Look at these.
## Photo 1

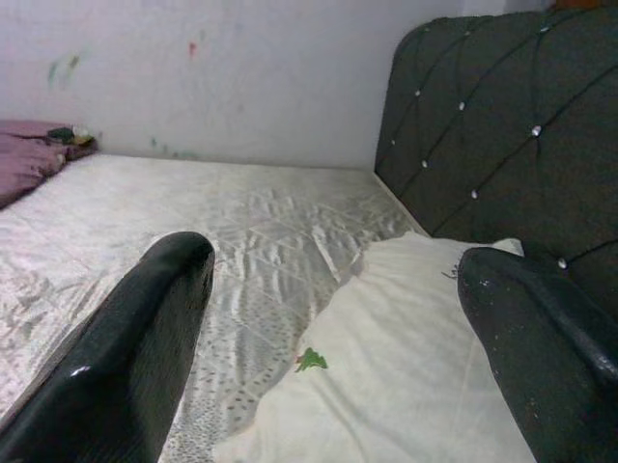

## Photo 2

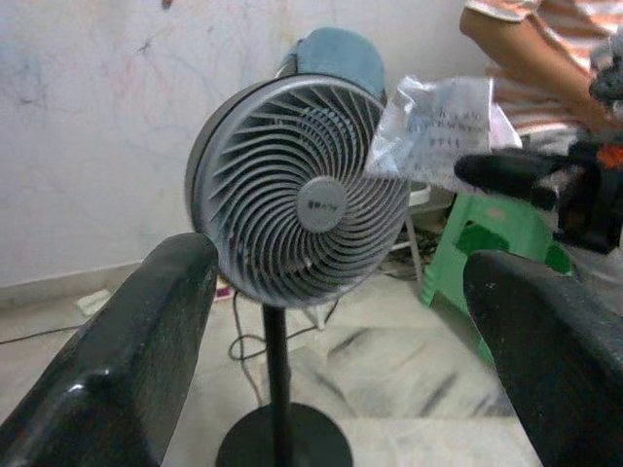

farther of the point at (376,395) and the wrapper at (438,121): the point at (376,395)
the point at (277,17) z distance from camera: 120 centimetres
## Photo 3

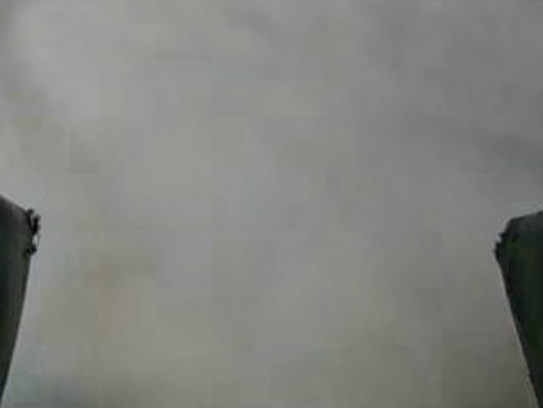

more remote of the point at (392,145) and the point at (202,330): the point at (392,145)
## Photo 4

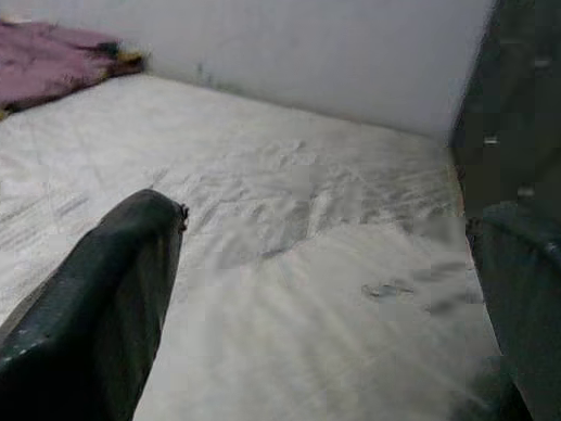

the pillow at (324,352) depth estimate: 38 centimetres
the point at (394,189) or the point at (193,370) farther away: the point at (394,189)
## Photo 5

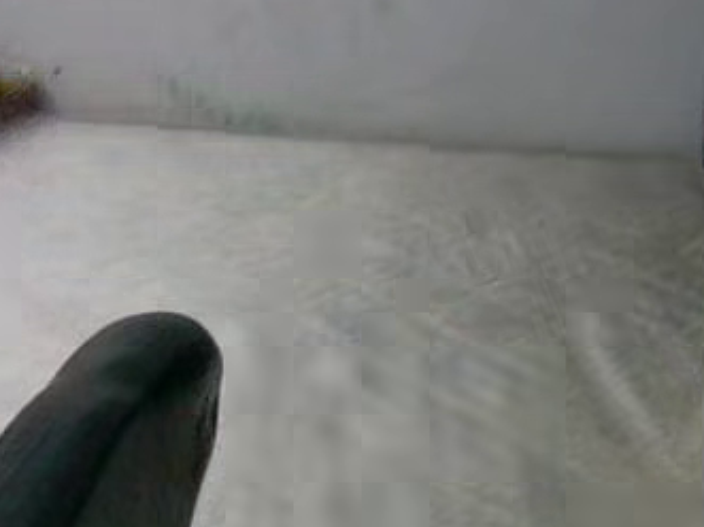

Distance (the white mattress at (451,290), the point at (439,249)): 10 centimetres
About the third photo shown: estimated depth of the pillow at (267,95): 19 centimetres
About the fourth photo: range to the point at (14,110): 111 centimetres
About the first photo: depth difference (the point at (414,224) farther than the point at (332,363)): 70 centimetres
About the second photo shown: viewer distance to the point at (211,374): 105 centimetres
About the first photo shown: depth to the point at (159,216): 103 centimetres
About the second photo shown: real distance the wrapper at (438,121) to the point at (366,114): 17 centimetres
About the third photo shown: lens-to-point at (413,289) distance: 14 centimetres
